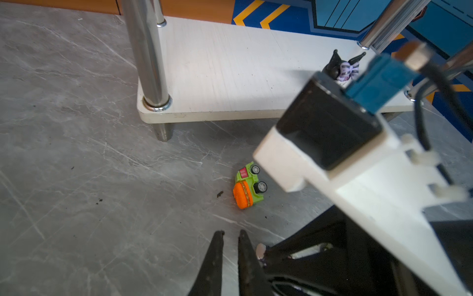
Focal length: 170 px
<question>Give me the width of the green-and-orange car, please. Tell me briefly.</question>
<answer>3.5 cm wide.</answer>
<question>Report the depth value at the green-and-orange car. Tell me briefly.</question>
<answer>Depth: 20.2 cm.</answer>
